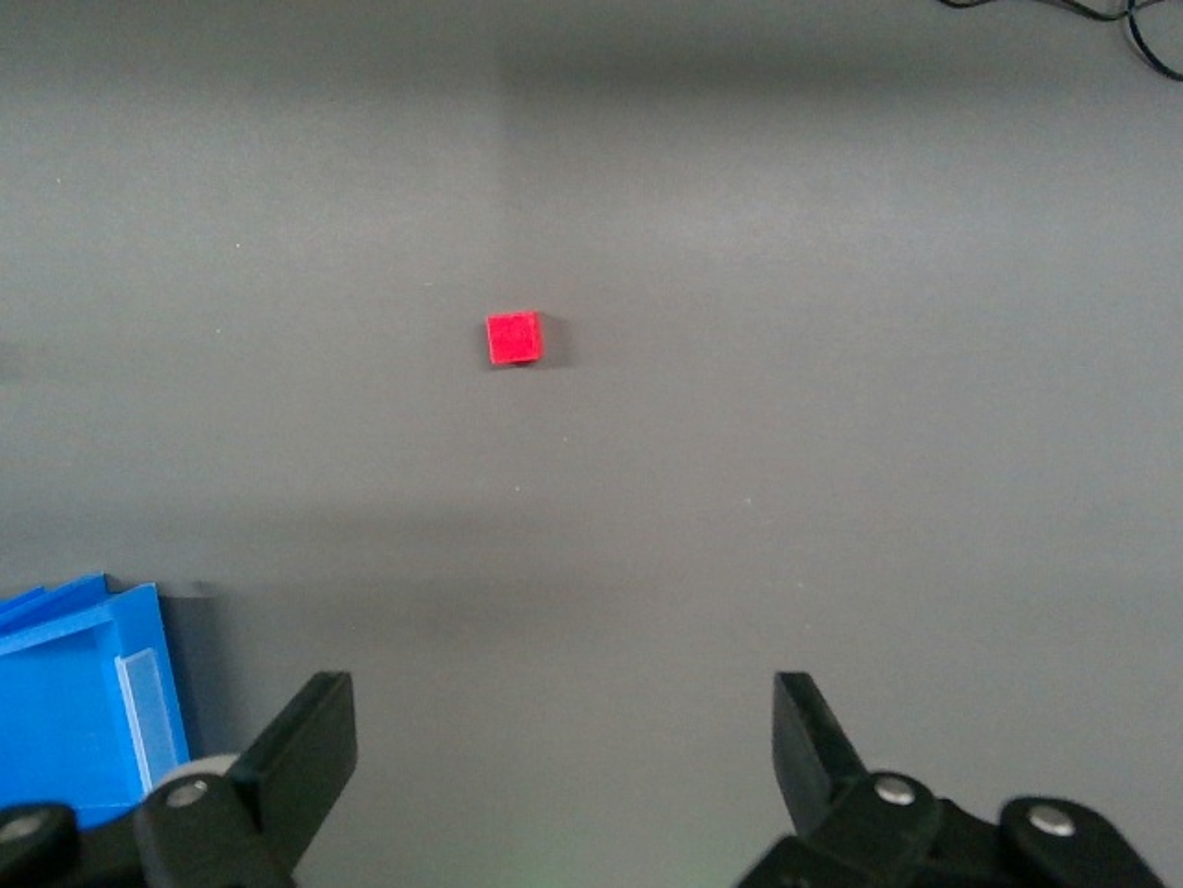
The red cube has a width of 4.1 centimeters.
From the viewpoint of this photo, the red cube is 55.8 centimeters away.
